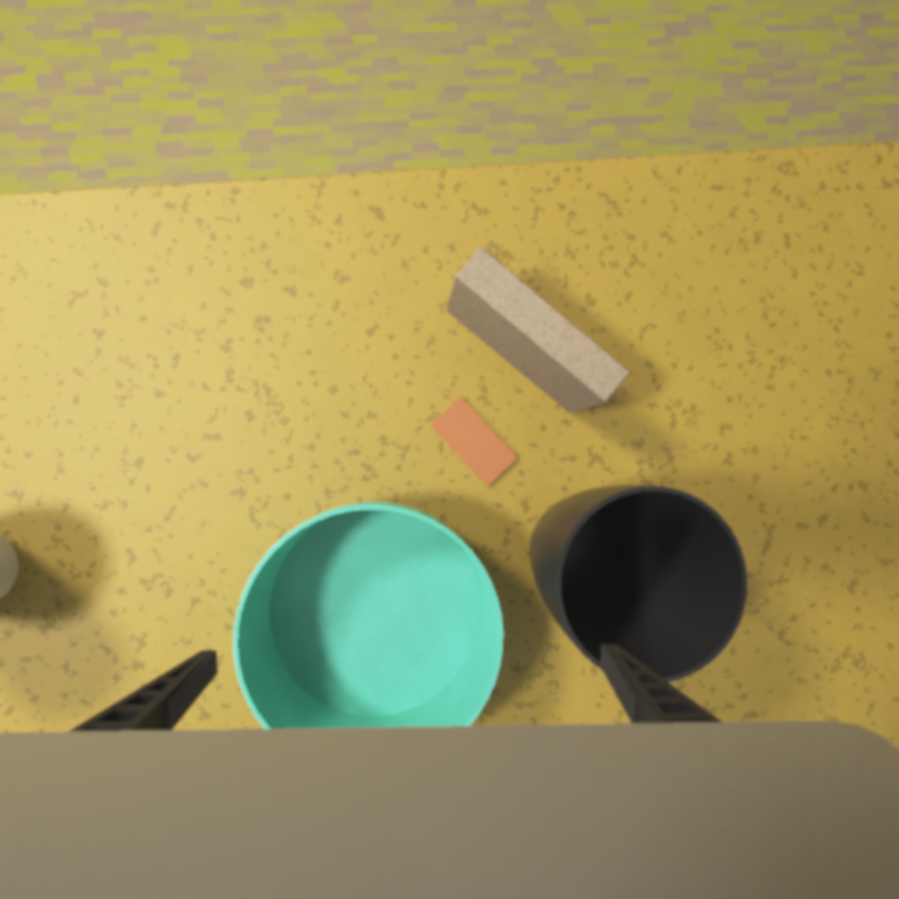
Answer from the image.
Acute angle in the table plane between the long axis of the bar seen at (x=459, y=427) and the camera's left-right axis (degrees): 47
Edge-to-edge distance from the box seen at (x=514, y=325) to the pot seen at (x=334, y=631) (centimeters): 11.9
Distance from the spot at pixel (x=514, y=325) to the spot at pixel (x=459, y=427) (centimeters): 10.1
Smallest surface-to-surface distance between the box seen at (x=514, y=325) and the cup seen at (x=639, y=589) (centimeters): 5.0
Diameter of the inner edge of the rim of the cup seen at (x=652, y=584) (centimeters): 9.3
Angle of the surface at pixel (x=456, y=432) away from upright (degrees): 90
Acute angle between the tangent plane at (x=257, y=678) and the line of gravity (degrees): 1
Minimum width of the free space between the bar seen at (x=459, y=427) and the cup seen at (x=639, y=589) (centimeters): 4.2
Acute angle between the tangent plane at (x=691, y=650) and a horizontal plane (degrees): 89
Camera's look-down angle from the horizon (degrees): 86
